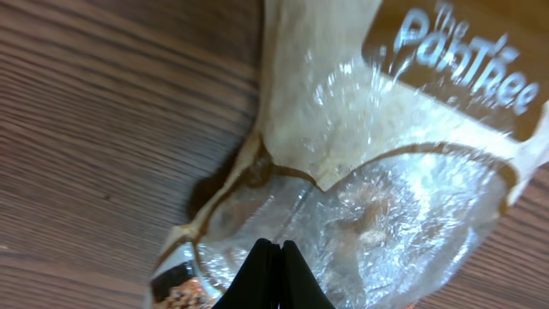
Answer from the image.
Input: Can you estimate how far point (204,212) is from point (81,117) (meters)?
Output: It comes to 0.077 meters.
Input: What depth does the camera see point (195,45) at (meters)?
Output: 0.121 meters or so.
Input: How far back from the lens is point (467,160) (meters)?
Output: Approximately 0.107 meters.
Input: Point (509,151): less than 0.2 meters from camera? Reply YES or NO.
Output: YES
